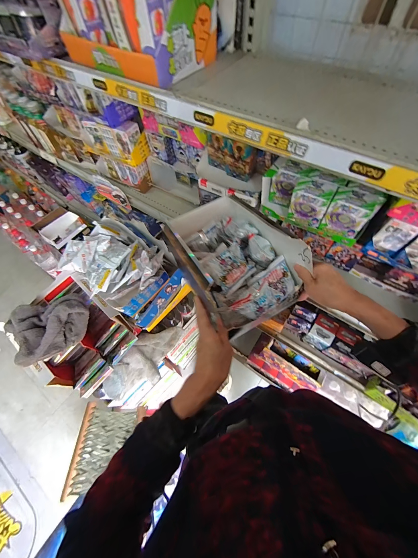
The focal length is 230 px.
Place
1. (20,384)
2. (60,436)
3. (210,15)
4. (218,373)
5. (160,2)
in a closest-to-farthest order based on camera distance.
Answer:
(218,373) < (160,2) < (210,15) < (60,436) < (20,384)

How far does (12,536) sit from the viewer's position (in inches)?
40.05

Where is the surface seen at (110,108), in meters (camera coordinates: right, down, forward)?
(-0.280, -0.487, 0.652)

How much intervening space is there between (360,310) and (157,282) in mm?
433

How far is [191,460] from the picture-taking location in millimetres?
239

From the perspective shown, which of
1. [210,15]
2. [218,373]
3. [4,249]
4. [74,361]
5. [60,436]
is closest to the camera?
[218,373]

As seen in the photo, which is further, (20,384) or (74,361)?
(20,384)

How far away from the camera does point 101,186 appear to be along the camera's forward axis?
36.03 inches

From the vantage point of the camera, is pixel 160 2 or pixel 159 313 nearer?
pixel 160 2

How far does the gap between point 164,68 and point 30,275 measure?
1.936m

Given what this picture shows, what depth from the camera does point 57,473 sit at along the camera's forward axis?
1130 millimetres

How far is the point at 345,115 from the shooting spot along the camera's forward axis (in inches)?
14.50

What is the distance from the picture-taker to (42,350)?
54.3 centimetres

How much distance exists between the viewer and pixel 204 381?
1.076ft

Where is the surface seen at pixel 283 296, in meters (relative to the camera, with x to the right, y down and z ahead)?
(0.129, 0.030, 0.398)

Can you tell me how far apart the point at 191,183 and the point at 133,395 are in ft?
2.733

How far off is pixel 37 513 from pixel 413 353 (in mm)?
1605

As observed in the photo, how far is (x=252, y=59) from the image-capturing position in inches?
20.08

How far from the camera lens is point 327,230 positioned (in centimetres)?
57.1

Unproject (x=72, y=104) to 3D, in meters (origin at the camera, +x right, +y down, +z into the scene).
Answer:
(-0.432, -0.550, 0.723)

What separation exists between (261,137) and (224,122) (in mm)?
73

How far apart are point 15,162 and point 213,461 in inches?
73.29

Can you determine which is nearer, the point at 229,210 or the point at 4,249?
the point at 229,210
